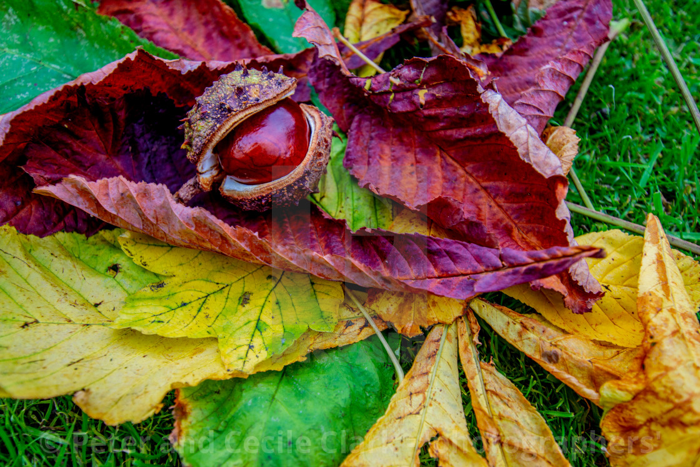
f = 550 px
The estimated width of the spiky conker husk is 5.0 centimetres.
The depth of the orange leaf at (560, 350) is 18.4 centimetres.
